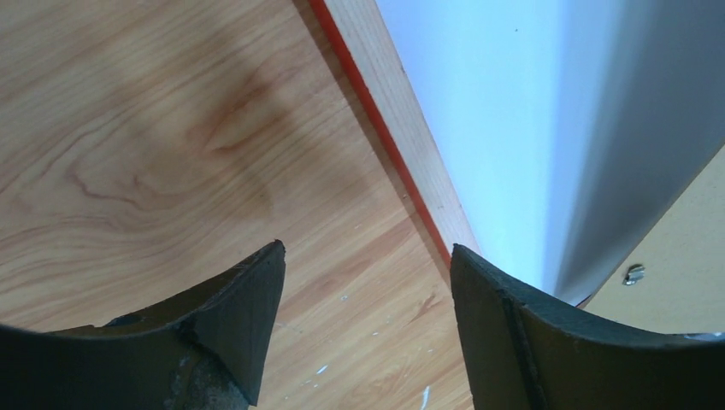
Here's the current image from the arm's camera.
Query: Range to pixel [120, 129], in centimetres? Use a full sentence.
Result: The z-distance from the camera to pixel [120, 129] is 12.6 cm.
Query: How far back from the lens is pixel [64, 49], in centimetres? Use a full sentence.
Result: Pixel [64, 49] appears at a camera distance of 11.1 cm.
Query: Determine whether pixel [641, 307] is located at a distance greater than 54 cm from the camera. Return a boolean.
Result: false
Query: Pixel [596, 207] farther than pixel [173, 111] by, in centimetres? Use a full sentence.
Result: The depth of pixel [596, 207] exceeds that of pixel [173, 111] by 10.8 cm.
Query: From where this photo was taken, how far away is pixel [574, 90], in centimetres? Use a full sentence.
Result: The z-distance from the camera to pixel [574, 90] is 18.9 cm.
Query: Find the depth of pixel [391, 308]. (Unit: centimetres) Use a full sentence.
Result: Pixel [391, 308] lies at roughly 22.2 cm from the camera.
